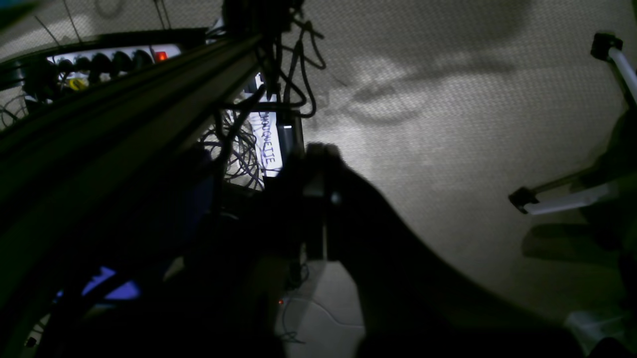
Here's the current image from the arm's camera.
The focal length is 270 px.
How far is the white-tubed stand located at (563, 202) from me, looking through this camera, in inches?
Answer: About 29.4 in
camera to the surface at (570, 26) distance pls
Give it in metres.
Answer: About 0.576 m
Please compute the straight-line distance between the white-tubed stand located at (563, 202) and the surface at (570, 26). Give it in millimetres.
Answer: About 449 mm
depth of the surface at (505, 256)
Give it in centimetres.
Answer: About 91.5 cm
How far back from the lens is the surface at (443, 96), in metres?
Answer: About 0.653 m
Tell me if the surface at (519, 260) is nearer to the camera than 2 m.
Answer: Yes
